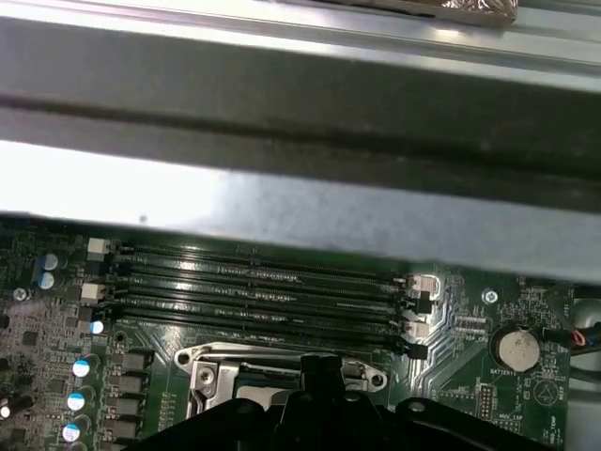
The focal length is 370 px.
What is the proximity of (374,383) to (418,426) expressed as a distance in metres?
0.081

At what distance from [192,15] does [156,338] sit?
0.182 m

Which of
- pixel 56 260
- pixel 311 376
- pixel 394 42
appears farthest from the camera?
pixel 394 42

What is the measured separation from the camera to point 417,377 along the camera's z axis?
0.181 m

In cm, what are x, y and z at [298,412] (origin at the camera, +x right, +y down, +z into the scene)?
(0.0, 5.1, 10.4)

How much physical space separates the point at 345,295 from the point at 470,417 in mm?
86

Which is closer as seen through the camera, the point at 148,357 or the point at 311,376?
the point at 311,376

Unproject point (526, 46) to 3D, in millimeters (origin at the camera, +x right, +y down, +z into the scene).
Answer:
(136, -109, 220)

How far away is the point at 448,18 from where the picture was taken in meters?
0.218

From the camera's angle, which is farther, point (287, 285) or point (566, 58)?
point (566, 58)

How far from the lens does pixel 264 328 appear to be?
0.179 metres

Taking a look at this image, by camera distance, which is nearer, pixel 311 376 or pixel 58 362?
pixel 311 376

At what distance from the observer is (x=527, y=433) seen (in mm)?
181

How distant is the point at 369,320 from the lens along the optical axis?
18.0 centimetres

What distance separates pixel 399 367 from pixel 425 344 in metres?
0.017

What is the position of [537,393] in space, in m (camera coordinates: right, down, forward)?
(0.118, 0.081, 0.182)

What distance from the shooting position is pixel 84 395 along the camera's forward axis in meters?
0.174

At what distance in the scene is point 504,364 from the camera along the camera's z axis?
17.9 centimetres

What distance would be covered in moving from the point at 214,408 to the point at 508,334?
0.473 feet

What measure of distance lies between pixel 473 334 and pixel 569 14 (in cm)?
20.1

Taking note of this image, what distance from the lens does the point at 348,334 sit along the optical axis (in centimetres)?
18.0

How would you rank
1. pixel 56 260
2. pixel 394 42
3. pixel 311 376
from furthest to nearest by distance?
pixel 394 42
pixel 56 260
pixel 311 376

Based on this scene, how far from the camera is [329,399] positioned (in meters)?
0.115
